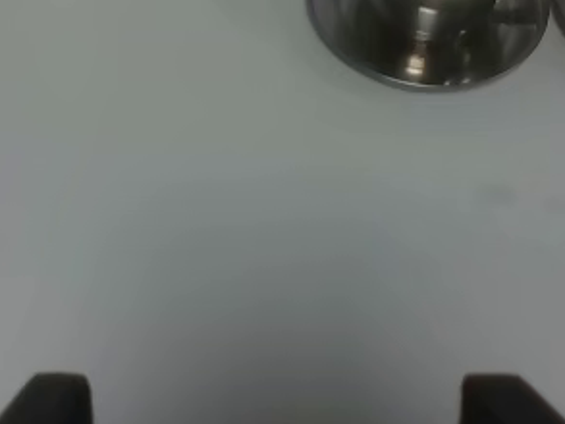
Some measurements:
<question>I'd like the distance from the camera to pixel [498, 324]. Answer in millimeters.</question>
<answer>379 mm.</answer>
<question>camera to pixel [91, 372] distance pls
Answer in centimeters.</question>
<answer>36.2 cm.</answer>
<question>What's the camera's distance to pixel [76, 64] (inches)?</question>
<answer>16.7 in.</answer>
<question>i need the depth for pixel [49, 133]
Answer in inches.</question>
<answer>16.0 in.</answer>
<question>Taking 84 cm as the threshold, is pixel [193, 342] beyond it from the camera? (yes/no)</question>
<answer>No.</answer>
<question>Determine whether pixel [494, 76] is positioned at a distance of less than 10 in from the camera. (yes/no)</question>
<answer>No.</answer>
